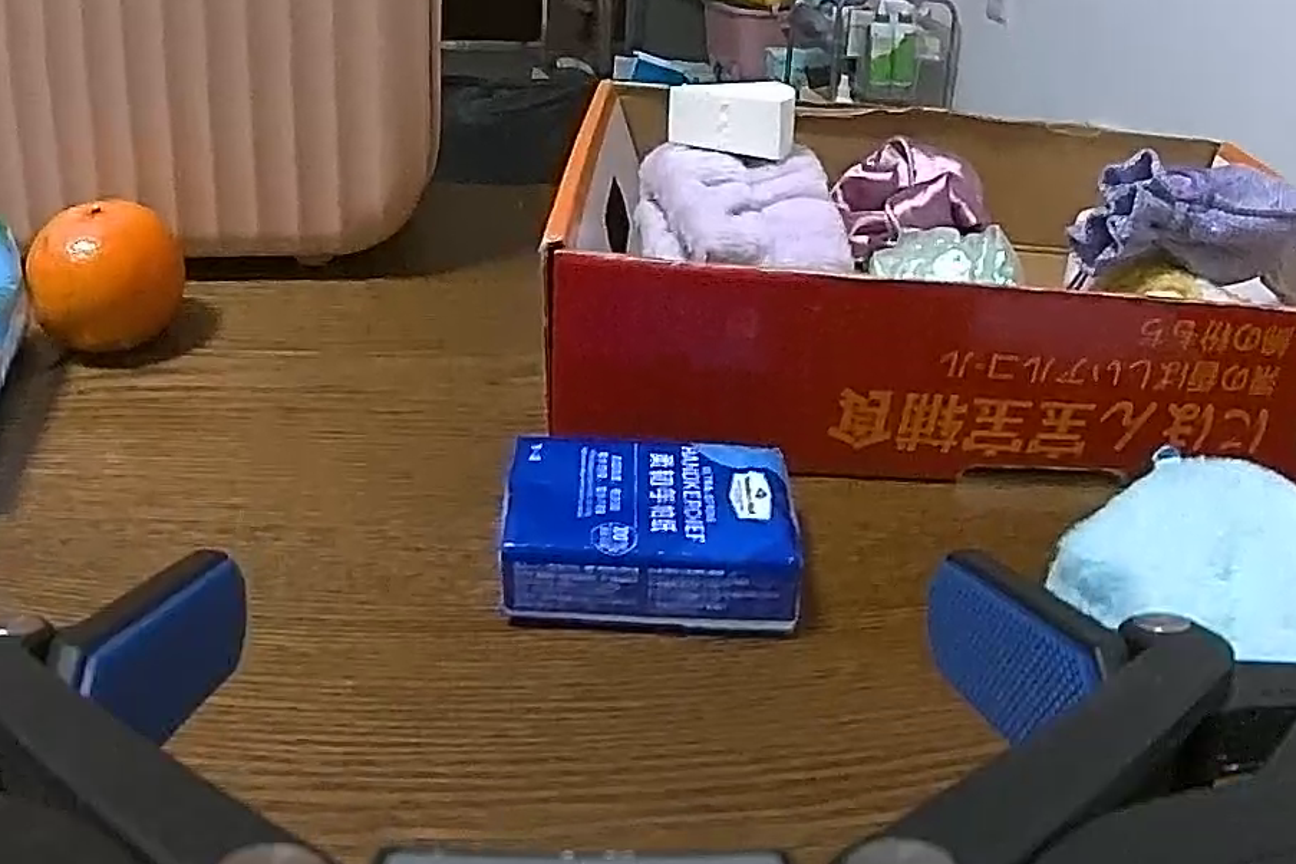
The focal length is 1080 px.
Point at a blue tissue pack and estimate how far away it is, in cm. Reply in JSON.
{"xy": [650, 534], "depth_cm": 25.3}
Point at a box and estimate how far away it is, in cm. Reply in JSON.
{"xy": [970, 373], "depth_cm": 30.1}
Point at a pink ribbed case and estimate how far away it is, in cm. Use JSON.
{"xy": [116, 0], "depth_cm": 38.5}
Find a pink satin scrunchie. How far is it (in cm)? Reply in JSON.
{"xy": [906, 194], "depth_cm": 41.5}
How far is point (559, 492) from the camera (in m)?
0.269
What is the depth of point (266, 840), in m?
0.062
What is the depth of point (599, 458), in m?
0.282
